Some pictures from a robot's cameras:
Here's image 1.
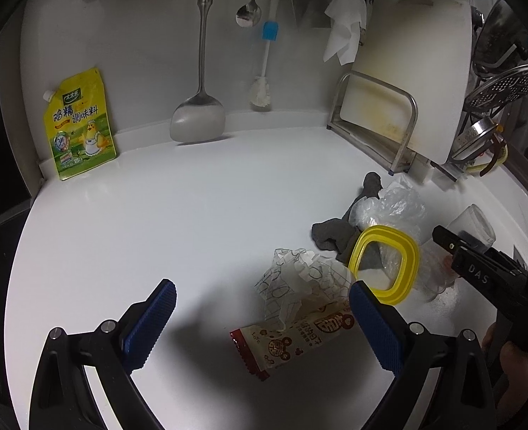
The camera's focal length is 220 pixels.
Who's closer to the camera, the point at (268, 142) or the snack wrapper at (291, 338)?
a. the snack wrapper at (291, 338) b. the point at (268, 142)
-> a
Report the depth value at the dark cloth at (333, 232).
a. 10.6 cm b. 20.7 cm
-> b
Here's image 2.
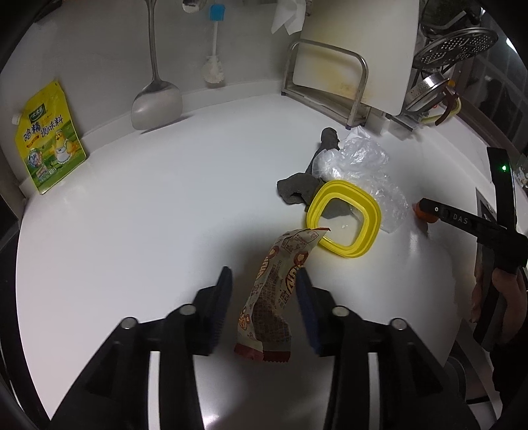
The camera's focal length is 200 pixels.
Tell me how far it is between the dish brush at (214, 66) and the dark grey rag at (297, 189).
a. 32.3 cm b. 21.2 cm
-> a
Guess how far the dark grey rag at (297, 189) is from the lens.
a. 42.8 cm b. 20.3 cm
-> b
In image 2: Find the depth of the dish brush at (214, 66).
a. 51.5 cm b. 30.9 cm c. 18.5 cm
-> b
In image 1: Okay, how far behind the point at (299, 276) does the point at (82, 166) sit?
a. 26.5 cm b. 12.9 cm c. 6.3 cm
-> b
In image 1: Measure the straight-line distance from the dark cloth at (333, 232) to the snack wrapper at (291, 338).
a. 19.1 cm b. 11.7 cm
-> b
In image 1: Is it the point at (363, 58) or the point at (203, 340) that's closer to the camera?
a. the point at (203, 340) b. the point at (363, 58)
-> a
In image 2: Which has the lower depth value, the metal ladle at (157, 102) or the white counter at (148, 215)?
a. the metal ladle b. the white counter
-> b
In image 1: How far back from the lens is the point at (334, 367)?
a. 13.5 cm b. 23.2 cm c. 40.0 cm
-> a
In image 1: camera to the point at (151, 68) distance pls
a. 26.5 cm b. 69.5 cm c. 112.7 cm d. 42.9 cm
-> a
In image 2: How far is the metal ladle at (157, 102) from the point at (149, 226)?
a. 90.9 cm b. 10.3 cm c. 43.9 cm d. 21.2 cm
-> d
